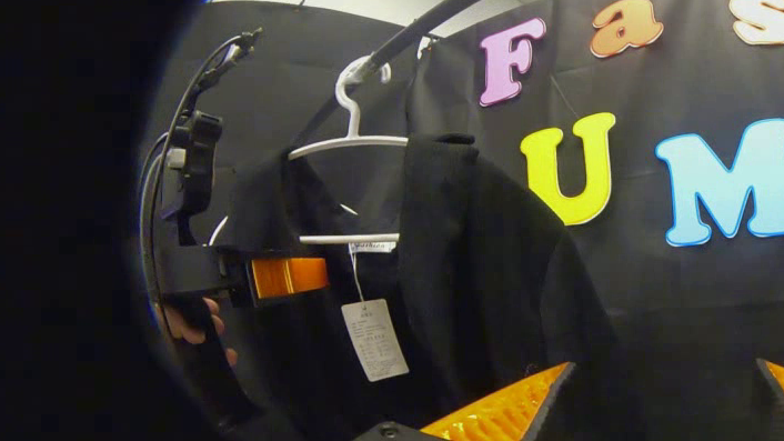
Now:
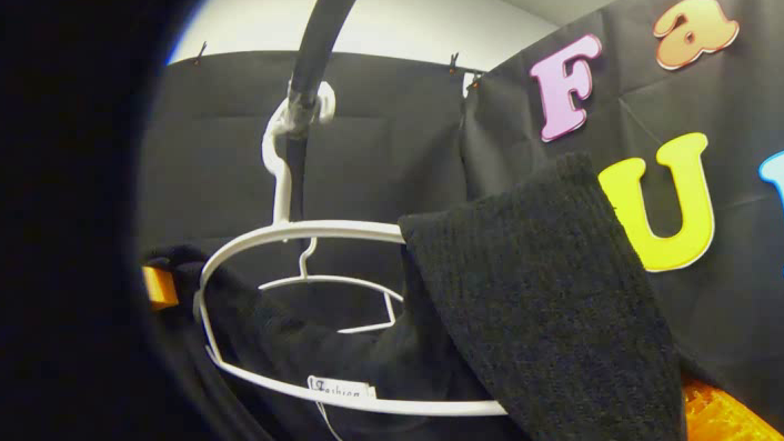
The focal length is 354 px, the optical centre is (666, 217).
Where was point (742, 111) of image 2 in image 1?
[650, 99]
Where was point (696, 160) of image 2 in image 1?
[604, 135]
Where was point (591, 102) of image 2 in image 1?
[527, 77]
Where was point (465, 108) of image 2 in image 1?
[417, 68]
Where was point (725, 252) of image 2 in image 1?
[619, 215]
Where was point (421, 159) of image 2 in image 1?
[373, 113]
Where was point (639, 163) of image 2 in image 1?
[557, 133]
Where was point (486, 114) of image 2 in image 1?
[434, 76]
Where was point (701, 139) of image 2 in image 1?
[610, 118]
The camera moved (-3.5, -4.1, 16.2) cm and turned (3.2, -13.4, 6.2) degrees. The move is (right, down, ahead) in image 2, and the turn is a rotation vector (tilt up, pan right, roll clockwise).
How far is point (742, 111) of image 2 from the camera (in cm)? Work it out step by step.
Match in image 1: (650, 99)
Lens distortion: too large to triangulate
Estimated depth ≈ 73.5 cm
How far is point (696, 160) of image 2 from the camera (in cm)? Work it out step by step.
Match in image 1: (604, 135)
Lens distortion: too large to triangulate
Estimated depth ≈ 77.0 cm
